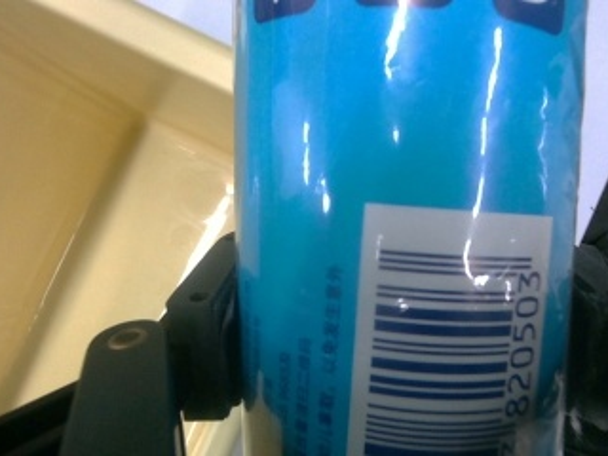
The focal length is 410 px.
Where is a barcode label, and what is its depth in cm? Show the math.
Location: (453, 293)
Edges: (357, 328), (539, 343)
Apparent size = sqrt((539 - 357)^2 + (343 - 328)^2) = 183 px
Physical size: about 2.8 cm
Distance = focal length * physical size / apparent size = 410 * 2.8 / 183 = 6.3 cm
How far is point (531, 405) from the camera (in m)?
0.063
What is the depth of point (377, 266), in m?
0.059
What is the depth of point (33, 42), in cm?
17.1
